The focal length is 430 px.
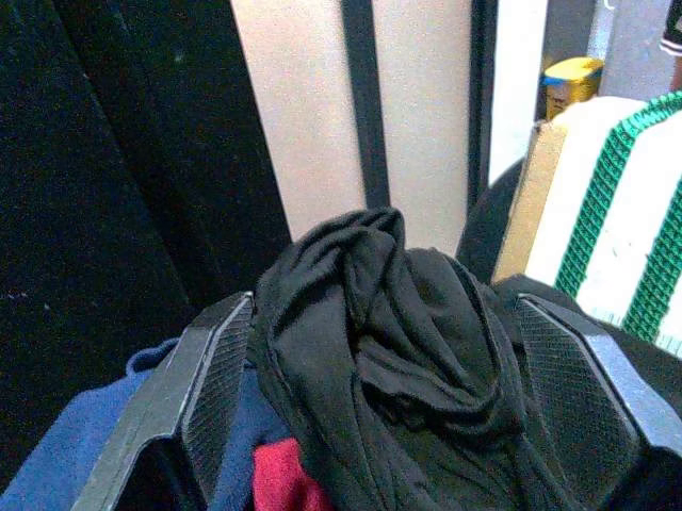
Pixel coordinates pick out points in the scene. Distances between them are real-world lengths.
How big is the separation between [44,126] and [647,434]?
359 mm

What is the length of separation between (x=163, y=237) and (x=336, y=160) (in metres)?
0.46

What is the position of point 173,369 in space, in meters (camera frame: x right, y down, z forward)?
(-0.030, 0.022, 0.077)

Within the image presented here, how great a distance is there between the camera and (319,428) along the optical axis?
156mm

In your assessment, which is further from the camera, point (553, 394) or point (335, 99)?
point (335, 99)

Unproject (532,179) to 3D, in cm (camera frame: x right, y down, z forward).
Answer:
(11.0, -4.0, 24.6)

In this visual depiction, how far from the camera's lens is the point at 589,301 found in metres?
0.23

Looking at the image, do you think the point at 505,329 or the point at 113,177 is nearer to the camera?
the point at 505,329

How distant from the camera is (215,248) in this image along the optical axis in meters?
0.42

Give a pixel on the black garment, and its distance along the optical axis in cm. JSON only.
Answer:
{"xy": [393, 319], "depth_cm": 19.6}

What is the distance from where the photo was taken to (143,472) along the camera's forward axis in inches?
2.50

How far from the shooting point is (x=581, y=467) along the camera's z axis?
0.08 meters

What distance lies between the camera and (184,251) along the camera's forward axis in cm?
39.7

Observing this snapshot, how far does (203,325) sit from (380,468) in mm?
99

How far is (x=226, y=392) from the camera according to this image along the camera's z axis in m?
0.09

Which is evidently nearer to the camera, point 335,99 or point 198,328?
point 198,328

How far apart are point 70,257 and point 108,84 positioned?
134 millimetres

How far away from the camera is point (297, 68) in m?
0.67
